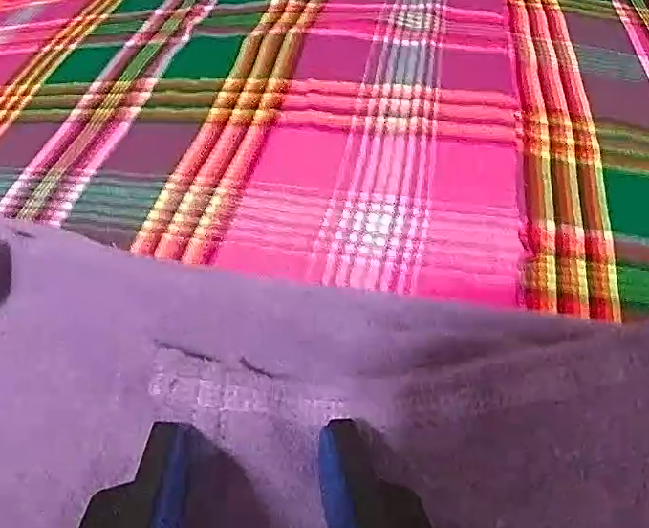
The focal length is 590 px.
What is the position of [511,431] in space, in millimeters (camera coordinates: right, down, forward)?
(40, 35, 117)

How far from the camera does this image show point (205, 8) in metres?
0.311

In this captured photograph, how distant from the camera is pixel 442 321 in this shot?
14.0cm

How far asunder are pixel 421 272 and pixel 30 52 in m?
0.280

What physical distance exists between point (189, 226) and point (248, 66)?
0.102m

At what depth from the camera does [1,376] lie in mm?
142

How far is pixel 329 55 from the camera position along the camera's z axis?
257mm

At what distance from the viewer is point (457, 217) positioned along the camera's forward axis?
185 mm

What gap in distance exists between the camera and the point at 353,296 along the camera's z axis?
14.8 centimetres

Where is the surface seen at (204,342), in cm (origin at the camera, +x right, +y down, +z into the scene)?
(-3.0, 2.0, 14.3)

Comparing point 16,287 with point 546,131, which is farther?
point 546,131

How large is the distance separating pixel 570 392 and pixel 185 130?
17.8 centimetres

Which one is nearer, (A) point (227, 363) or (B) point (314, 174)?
(A) point (227, 363)

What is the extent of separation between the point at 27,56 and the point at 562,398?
13.09 inches

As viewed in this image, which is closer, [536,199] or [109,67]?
[536,199]

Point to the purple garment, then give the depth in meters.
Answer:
(449, 379), 0.127 meters

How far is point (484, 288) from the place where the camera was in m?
0.166

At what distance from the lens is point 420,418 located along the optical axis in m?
0.123
